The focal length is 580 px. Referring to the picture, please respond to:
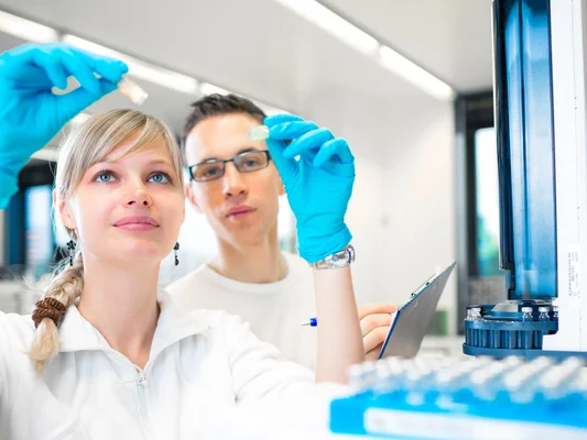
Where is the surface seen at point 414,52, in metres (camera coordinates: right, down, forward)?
(0.83, -1.16, 4.02)

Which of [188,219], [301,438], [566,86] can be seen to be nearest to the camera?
[301,438]

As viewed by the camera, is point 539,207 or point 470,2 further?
point 470,2

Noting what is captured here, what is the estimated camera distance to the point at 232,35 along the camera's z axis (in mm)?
3562

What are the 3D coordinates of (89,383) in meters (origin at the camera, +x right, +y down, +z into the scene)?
(-0.34, 0.28, 0.99)

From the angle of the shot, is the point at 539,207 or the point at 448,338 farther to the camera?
the point at 448,338

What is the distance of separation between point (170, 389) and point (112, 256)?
256 mm

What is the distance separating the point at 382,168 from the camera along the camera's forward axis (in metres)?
5.01

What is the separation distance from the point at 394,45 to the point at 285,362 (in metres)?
3.14

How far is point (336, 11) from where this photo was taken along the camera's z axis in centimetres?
328

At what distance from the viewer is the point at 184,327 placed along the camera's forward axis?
1.10m

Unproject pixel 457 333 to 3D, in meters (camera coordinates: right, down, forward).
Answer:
(1.28, 0.89, 4.54)

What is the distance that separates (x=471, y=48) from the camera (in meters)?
4.01

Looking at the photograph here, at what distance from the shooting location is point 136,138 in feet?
3.56

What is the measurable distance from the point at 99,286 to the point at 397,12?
2845 millimetres

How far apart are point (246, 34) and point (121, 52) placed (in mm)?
793

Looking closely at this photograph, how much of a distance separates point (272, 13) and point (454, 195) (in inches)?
90.0

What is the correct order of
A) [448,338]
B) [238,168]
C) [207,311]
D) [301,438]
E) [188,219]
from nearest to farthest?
[301,438] → [207,311] → [238,168] → [188,219] → [448,338]

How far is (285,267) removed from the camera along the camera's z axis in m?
1.73

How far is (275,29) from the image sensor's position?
3487mm

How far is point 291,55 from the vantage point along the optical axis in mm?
4000

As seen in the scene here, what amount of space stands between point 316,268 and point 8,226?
607 centimetres

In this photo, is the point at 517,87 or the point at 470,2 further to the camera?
the point at 470,2
